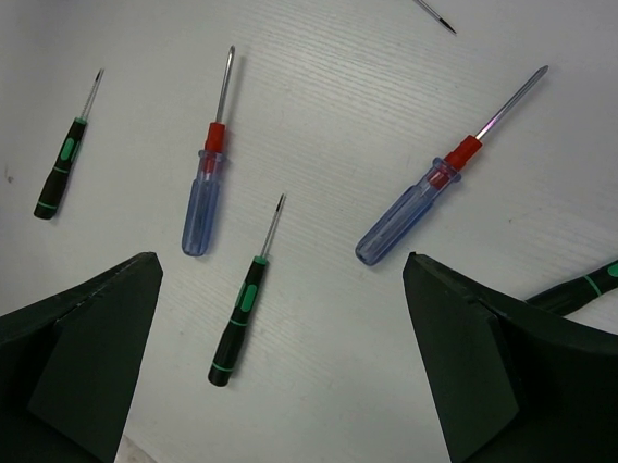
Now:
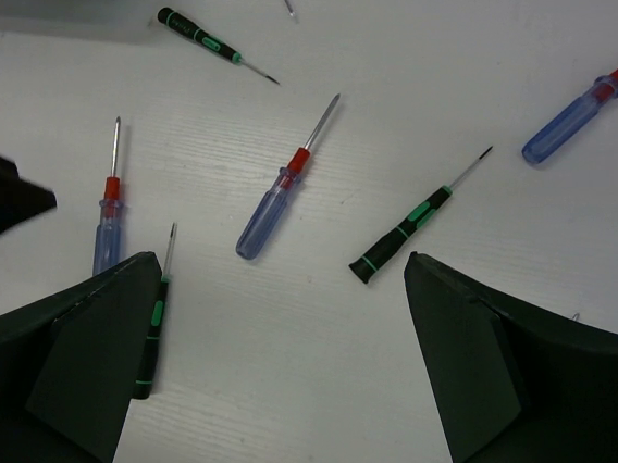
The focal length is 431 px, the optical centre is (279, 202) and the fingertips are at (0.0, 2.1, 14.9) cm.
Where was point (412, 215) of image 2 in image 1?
[615, 268]
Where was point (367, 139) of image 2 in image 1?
[571, 140]
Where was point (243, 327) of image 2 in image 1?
[345, 339]
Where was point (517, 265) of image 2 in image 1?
out of view
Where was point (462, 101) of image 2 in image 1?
out of view
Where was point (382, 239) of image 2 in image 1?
[559, 287]
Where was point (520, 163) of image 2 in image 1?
out of view
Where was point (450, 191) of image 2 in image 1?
out of view
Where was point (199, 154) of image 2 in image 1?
[327, 113]
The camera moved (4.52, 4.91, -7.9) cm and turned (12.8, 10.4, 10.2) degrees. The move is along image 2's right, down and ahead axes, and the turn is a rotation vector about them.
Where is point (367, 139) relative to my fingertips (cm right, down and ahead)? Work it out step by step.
Same point in image 1: (571, 140)
Lens distortion: small
Corrected for the turn = (571, 140) rotated by (-12.8, -10.4, -10.2) degrees = (459, 199)
Parallax in x = 459 - 367 = 92 px
Pixels from centre = 459 - 279 = 180 px
Depth = (focal length * move right - pixels from centre * move ahead) / parallax = (431 * 4.52 - 180 * (-7.9)) / 92 = (1948.12 - (-1422)) / 92 = 3370.12 / 92 = 36.6 cm
Right of the camera = (x - centre x) * depth / focal length = (367 - 279) * 36.6 / 431 = 7.5 cm
Down from the camera = (y - centre y) * depth / focal length = (139 - 202) * 36.6 / 431 = -5.3 cm
Offset = (right, down, depth) - fingertips = (7.5, -5.3, 36.6) - (0.0, 2.1, 14.9) = (7.5, -7.4, 21.7) cm
Between the fingers? no
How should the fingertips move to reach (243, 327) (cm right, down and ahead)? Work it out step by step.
Same point in image 1: (345, 339)
Lens distortion: small
Corrected for the turn = (345, 339) rotated by (-12.8, -10.4, -10.2) degrees = (303, 443)
Parallax in y = 443 - 327 = 116 px
Pixels from centre = 443 - 202 = 241 px
Depth = (focal length * move down - pixels from centre * move ahead) / parallax = (431 * 4.91 - 241 * (-7.9)) / 116 = (2116.21 - (-1903.9)) / 116 = 4020.11 / 116 = 34.7 cm
Right of the camera = (x - centre x) * depth / focal length = (243 - 279) * 34.7 / 431 = -2.9 cm
Down from the camera = (y - centre y) * depth / focal length = (327 - 202) * 34.7 / 431 = 10.1 cm
Offset = (right, down, depth) - fingertips = (-2.9, 10.1, 34.7) - (0.0, 2.1, 14.9) = (-2.9, 8.0, 19.8) cm
Between the fingers? no
